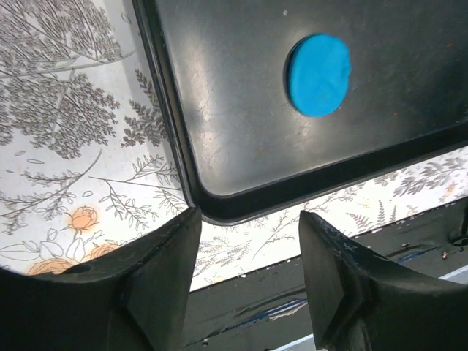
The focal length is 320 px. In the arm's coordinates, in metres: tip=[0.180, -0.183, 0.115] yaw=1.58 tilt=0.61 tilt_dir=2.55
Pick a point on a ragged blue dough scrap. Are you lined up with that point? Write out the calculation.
Ragged blue dough scrap: at (320, 67)
Going straight down, the gripper lands at: (196, 152)
Gap right in the picture: about 0.104 m
Gap up in the picture: about 0.062 m
Picture right, in the arm's axes = (cos(yaw), sin(yaw)) = (cos(1.58), sin(1.58)) = (-0.009, 1.000)
Picture up, in the arm's axes = (-sin(yaw), cos(yaw)) = (-1.000, -0.009)
Move = gap right * picture right + gap up * picture up = 0.104 * (-0.009, 1.000) + 0.062 * (-1.000, -0.009) = (-0.063, 0.103) m
Target = tip + move = (0.180, -0.183) + (-0.063, 0.103) = (0.117, -0.080) m
Length of the move = sqrt((-0.063)^2 + 0.103^2) = 0.121 m
Lined up (within 0.02 m)? 0.121 >= 0.02, so no
